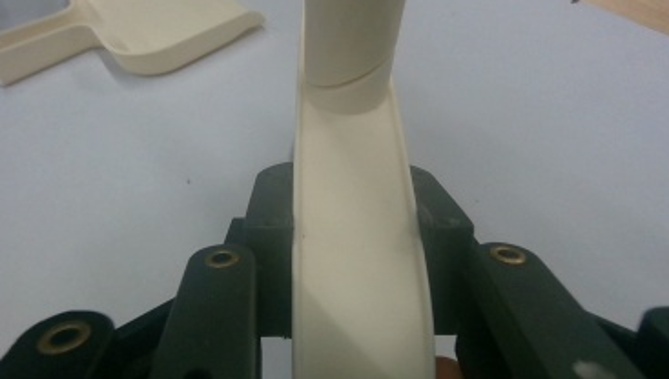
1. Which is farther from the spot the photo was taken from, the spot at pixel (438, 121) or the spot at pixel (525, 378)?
The spot at pixel (438, 121)
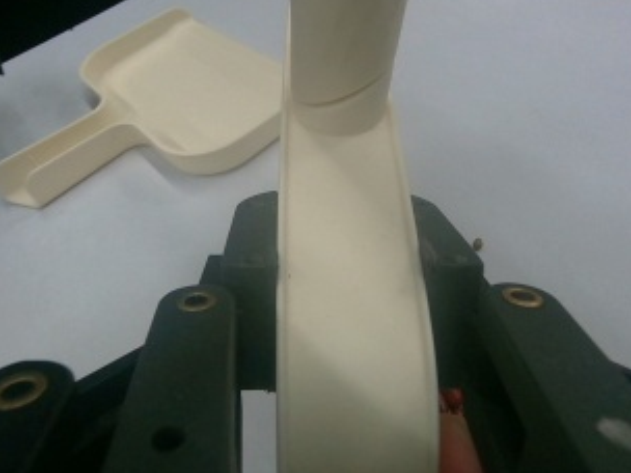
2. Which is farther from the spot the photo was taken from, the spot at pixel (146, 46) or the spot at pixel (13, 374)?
The spot at pixel (146, 46)
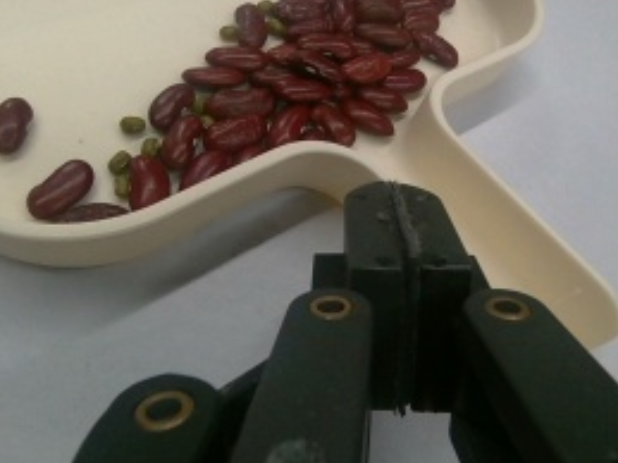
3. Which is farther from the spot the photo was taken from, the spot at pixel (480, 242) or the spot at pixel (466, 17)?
The spot at pixel (466, 17)
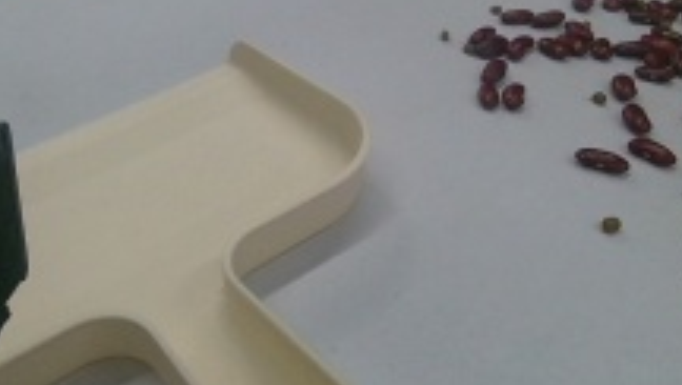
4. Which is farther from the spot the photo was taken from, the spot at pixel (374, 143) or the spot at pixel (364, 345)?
The spot at pixel (374, 143)
